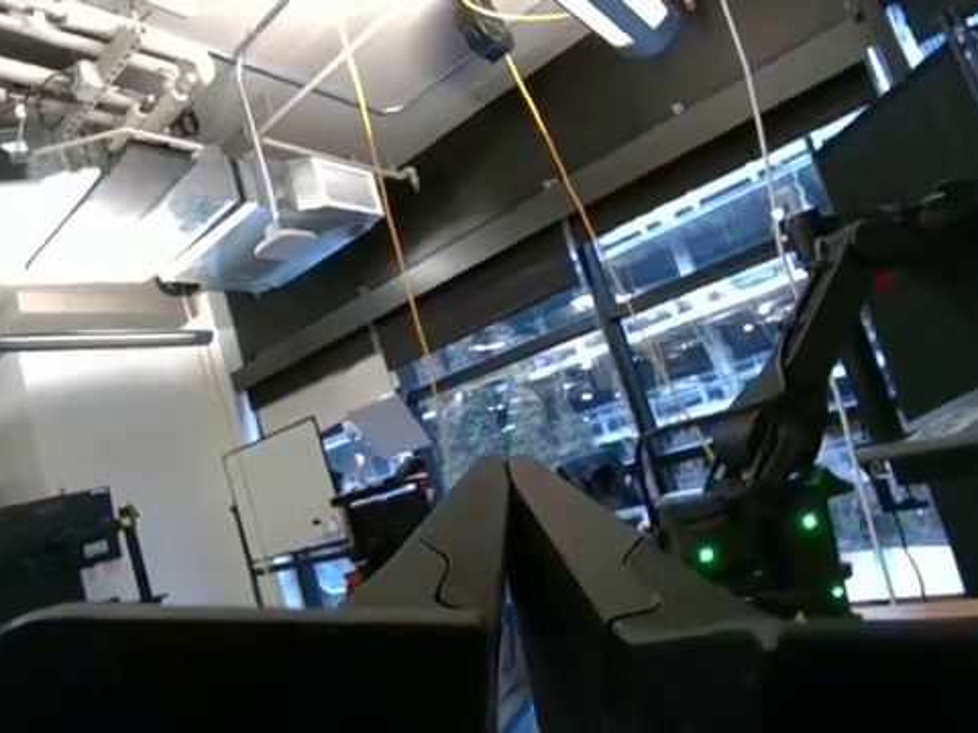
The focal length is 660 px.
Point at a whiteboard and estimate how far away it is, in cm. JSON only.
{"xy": [278, 469], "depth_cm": 443.6}
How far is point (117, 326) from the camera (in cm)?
443.9
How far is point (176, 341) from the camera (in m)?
4.681
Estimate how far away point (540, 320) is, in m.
3.672
